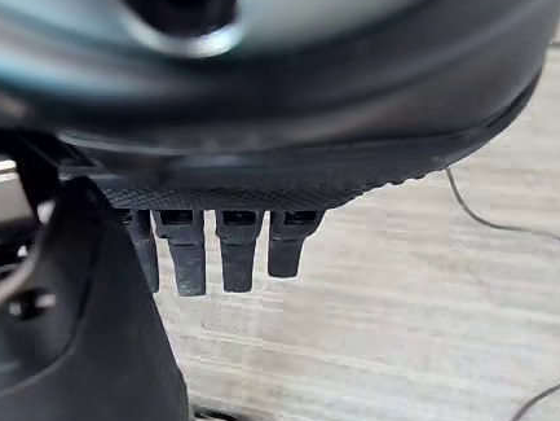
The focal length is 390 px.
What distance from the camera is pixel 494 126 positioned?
75 millimetres

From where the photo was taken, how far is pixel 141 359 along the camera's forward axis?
0.191ft

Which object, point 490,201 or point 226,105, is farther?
point 490,201

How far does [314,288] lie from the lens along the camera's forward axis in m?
0.67

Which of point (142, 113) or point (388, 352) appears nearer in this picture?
point (142, 113)

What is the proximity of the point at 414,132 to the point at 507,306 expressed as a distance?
0.68 meters

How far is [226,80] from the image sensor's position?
52 mm

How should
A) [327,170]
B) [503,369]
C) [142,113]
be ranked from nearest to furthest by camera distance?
[142,113] → [327,170] → [503,369]

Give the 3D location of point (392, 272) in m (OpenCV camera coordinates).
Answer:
(0.186, 0.106, 0.667)

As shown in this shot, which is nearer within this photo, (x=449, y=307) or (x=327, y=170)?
(x=327, y=170)

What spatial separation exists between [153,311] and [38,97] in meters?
0.04

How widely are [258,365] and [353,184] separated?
620 mm

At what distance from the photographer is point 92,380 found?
49 mm

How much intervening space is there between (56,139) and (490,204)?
755 mm

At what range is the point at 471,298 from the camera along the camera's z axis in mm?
648

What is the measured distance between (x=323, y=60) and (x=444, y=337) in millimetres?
663

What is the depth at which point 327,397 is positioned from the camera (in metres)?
0.61

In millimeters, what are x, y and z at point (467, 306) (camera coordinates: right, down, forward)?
(296, 155, 644)

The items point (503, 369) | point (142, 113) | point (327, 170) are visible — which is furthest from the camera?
point (503, 369)

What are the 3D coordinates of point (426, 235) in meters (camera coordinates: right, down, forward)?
(0.244, 0.044, 0.687)

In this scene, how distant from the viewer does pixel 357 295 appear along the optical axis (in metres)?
0.66

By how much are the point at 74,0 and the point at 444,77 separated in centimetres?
4.9

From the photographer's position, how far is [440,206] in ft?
2.31
